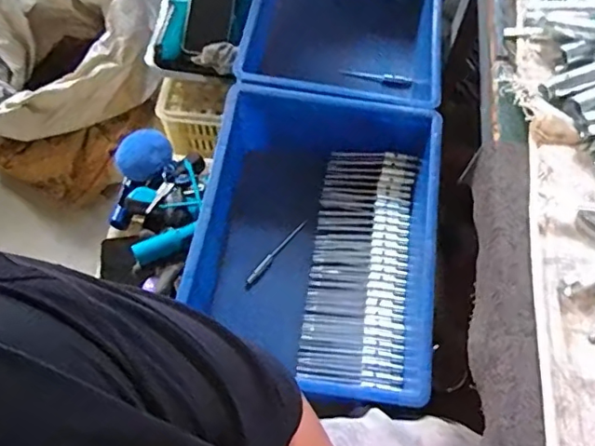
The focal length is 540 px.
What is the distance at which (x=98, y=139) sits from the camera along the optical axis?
111.4 centimetres

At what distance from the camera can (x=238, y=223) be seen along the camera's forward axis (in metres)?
0.812

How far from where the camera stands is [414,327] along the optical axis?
70.2cm

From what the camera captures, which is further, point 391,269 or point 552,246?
point 391,269

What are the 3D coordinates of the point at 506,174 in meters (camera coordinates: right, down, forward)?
(0.196, -0.046, 0.503)

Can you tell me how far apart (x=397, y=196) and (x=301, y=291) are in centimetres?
19.7

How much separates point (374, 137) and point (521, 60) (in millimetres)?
271

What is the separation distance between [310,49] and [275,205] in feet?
1.466

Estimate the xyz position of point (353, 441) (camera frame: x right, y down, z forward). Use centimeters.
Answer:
(5.6, 21.9, 53.7)

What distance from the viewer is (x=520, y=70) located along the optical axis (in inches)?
21.77

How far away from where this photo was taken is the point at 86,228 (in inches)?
44.67

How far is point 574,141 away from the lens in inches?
20.54

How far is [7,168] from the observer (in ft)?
3.622

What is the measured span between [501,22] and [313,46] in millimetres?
570

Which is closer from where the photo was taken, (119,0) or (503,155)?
(503,155)

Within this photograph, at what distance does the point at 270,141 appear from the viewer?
81.9 centimetres

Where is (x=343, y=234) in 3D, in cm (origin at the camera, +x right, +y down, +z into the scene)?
(6.6, 1.6, 77.9)

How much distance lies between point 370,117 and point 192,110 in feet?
1.122

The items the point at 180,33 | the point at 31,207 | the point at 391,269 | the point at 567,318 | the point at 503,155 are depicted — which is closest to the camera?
the point at 567,318

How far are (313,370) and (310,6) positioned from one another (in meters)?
0.714

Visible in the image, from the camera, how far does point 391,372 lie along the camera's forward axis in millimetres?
668

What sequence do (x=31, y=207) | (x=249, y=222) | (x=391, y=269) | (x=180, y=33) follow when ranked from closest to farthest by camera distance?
(x=391, y=269), (x=249, y=222), (x=180, y=33), (x=31, y=207)

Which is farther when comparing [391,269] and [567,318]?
[391,269]
